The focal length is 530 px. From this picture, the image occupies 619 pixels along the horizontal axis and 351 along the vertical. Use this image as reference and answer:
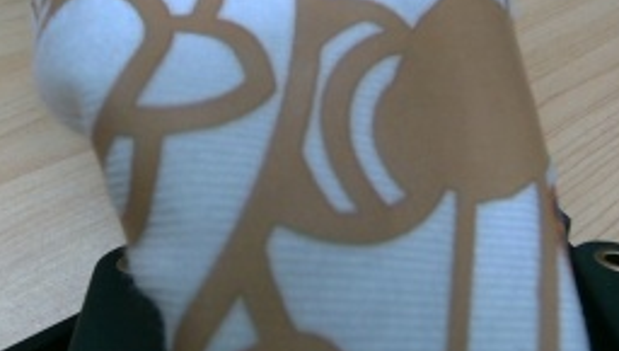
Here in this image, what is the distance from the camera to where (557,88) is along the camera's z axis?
7.88 inches

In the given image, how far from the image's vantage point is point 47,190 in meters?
0.157

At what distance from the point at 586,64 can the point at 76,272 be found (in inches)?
7.87

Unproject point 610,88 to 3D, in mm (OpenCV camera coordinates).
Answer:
(117, -34, 203)

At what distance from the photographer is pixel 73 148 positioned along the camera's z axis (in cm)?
16.5

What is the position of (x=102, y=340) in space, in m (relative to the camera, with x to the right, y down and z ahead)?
(-0.027, 0.021, 0.067)

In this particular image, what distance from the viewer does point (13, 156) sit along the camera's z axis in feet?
0.528

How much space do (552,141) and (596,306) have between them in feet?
0.419

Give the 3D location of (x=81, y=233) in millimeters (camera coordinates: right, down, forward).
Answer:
(-67, 17, 151)

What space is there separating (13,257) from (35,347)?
84 mm

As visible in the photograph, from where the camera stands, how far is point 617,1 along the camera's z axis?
230mm

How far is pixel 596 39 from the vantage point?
21.6cm

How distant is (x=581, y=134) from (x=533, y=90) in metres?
0.024

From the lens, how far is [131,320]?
7.1cm

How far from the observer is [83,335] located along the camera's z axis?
2.66 inches

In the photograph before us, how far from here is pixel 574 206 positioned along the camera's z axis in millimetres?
175
